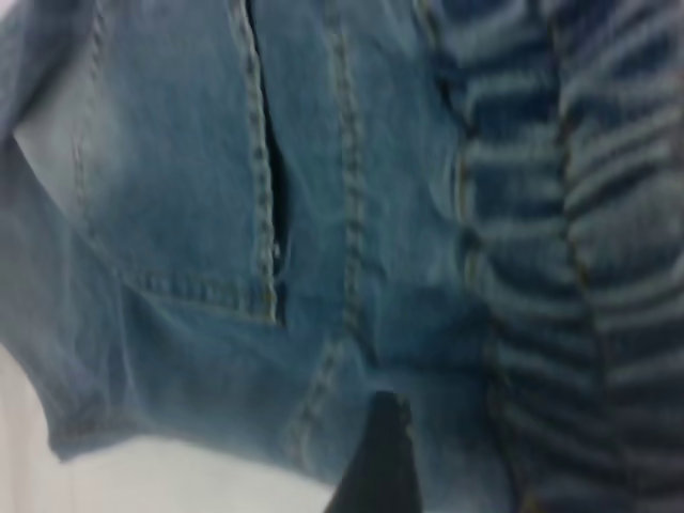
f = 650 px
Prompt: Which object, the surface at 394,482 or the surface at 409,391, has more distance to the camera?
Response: The surface at 409,391.

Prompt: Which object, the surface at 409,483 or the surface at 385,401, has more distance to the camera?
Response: The surface at 385,401.

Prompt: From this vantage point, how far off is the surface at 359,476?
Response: 3.7 inches.

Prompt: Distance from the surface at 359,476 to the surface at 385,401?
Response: 1.0 inches.

